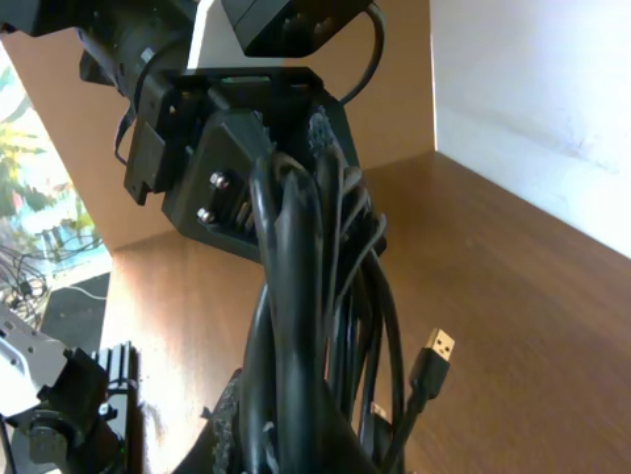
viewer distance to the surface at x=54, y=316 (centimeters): 203.2
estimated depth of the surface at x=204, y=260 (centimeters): 83.9
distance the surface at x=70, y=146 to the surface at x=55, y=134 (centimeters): 3.3
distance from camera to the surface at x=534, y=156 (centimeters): 77.6
